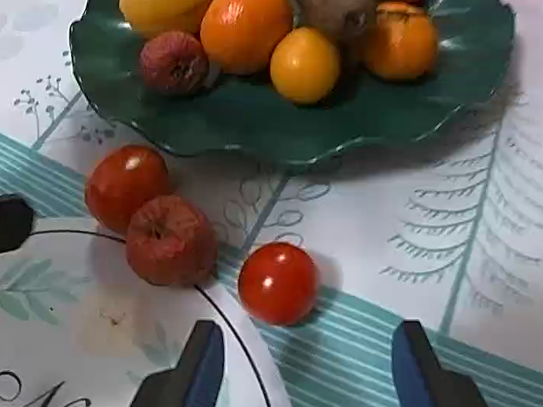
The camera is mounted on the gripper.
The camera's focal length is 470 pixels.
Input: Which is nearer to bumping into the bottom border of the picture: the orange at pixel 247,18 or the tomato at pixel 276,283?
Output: the tomato
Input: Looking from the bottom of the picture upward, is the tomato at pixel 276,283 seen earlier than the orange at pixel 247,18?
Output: yes
